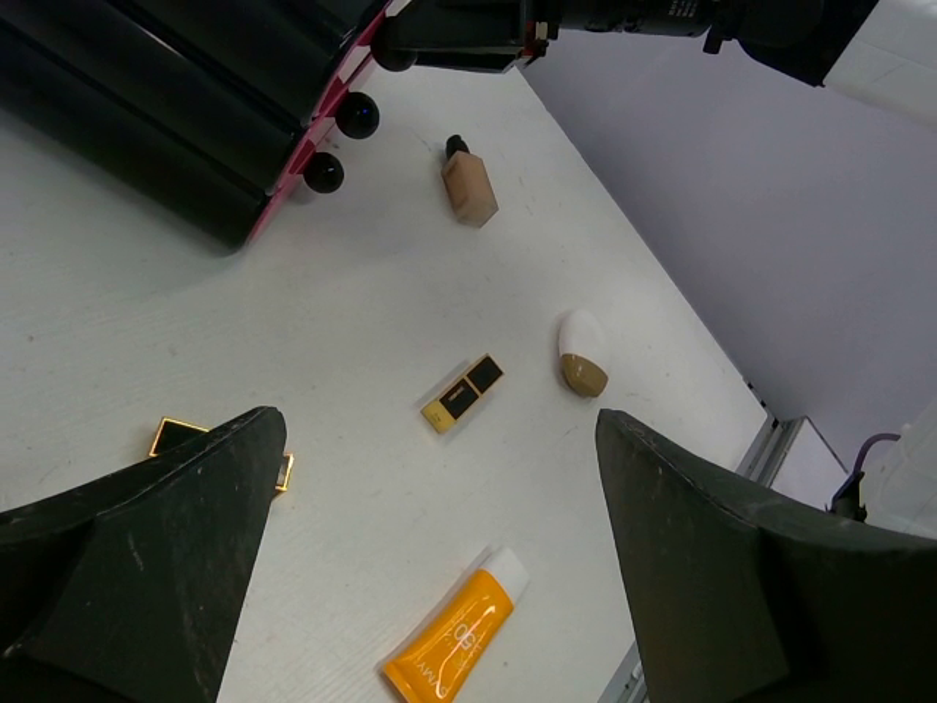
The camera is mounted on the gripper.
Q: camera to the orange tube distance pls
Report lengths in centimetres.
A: 33.2 cm
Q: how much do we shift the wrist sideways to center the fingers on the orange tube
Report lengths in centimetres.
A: Left 1.0 cm
